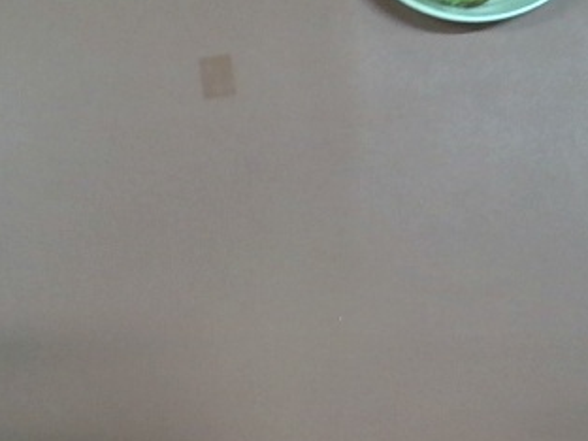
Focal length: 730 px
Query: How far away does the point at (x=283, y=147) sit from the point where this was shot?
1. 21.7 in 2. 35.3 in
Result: 1. 21.7 in
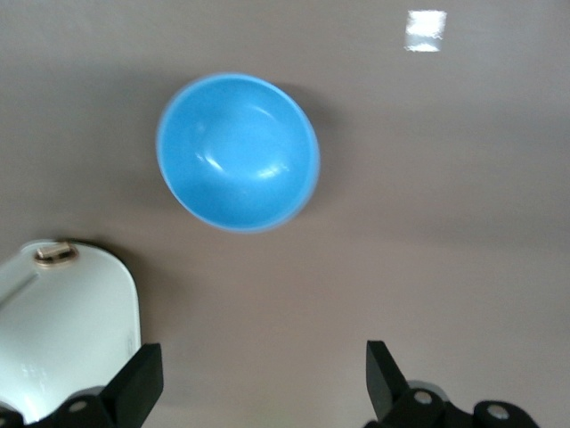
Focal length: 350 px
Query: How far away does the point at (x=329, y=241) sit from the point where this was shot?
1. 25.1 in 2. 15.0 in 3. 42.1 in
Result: 2. 15.0 in
